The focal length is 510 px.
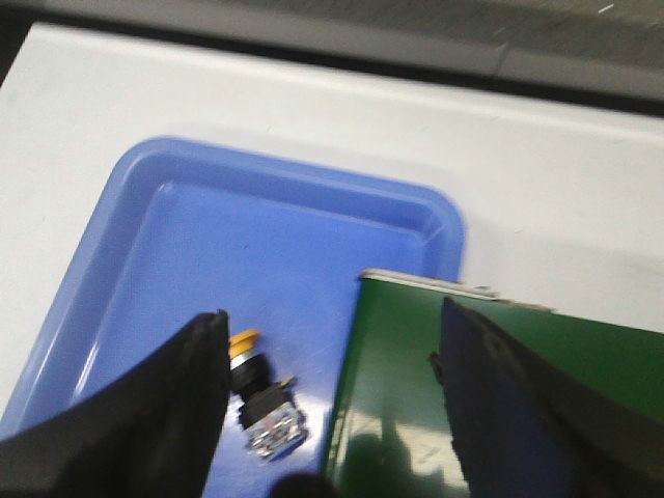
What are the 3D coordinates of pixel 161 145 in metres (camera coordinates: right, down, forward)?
(-0.125, -0.058, 0.371)

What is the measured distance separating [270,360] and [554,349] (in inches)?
6.97

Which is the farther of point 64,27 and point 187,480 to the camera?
point 64,27

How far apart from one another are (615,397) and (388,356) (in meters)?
0.120

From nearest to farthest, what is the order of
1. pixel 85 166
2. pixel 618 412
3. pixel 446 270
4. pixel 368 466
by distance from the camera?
pixel 618 412
pixel 368 466
pixel 446 270
pixel 85 166

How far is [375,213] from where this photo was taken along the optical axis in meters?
0.371

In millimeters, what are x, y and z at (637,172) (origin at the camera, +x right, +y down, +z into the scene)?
(232, -41, 391)

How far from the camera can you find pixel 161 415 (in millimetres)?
78

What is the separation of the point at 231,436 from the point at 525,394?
0.285 m

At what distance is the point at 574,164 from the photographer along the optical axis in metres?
0.395

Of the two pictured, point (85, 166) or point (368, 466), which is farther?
point (85, 166)

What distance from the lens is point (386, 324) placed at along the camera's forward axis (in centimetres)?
28.5

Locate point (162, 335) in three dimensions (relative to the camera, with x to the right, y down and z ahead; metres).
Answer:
(-0.118, 0.076, 0.353)

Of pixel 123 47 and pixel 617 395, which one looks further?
pixel 123 47

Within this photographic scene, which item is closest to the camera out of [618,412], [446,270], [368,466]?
[618,412]

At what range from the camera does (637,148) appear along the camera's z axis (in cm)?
39.8

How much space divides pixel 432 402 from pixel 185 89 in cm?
31.5

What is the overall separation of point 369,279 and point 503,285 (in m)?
0.119

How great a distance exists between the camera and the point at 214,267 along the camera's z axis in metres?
0.370

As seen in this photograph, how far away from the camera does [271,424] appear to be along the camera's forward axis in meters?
0.301

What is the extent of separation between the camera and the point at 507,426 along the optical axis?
85 millimetres

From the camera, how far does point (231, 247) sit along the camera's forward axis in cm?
37.4

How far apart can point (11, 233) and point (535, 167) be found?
0.399m
